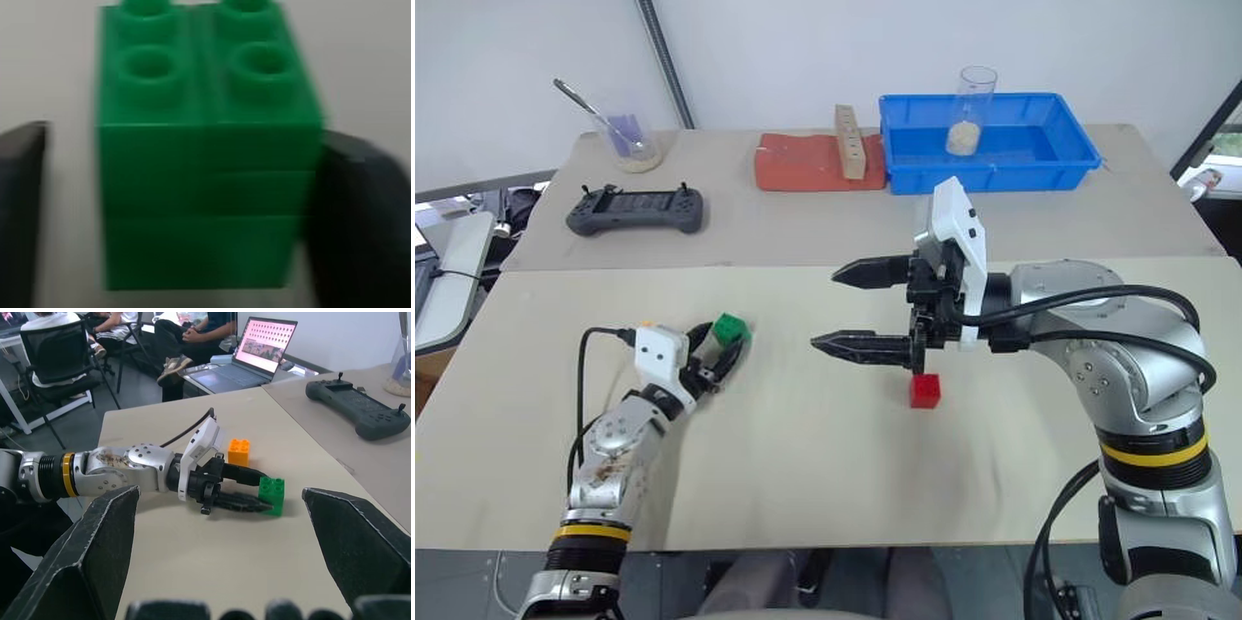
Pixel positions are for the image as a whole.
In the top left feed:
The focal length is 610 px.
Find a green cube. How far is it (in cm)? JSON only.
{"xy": [205, 144], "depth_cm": 7.9}
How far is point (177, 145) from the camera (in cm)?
7.9
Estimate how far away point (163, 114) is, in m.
0.080
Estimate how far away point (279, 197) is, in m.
0.084
